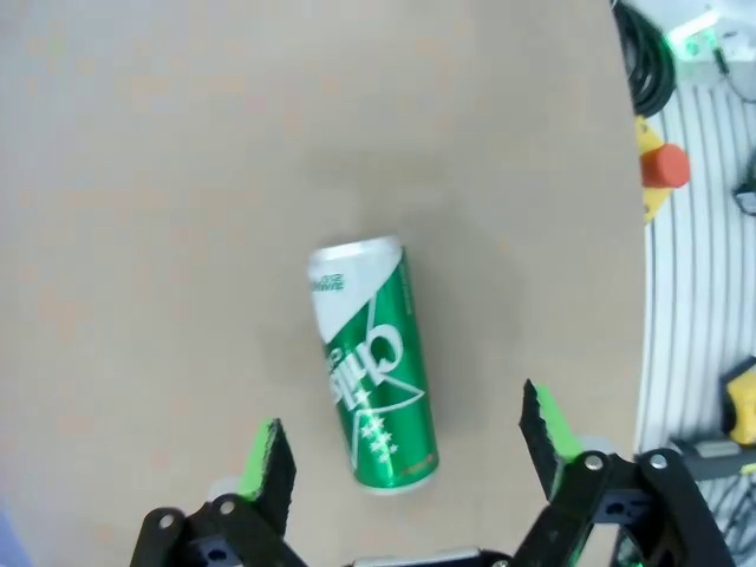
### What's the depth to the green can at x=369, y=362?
~8.0 in

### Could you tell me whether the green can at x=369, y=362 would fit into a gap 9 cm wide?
Yes

